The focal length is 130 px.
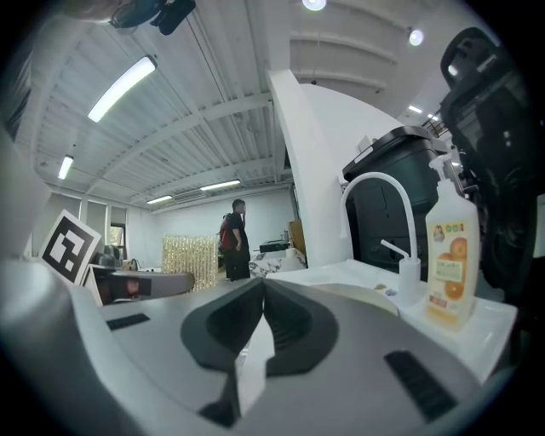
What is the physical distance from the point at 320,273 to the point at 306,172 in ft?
1.879

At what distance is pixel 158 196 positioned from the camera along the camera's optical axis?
11.306 ft

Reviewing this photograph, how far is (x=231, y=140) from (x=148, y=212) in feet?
12.976

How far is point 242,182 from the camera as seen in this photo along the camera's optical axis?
3.786 metres

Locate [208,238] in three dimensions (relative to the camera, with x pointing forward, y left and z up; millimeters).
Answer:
(191, 92, -33)

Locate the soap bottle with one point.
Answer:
[451, 257]

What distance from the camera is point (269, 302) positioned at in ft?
0.306

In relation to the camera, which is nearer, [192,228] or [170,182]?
[170,182]

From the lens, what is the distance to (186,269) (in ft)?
0.536

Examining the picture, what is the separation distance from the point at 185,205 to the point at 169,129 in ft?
8.726

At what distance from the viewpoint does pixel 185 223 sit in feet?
12.313

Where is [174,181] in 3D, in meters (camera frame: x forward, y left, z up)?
(3.225, 2.705, 1.031)

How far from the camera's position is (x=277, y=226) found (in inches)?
148.51

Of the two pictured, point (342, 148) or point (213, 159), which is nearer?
point (342, 148)

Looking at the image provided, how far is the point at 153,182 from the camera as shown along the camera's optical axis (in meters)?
2.962

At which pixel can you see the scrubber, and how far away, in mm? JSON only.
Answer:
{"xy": [188, 264], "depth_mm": 167}

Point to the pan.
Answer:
(361, 295)

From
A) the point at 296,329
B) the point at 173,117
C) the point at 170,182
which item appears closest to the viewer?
the point at 296,329

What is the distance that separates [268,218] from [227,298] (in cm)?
376.1

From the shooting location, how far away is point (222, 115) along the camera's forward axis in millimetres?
1460
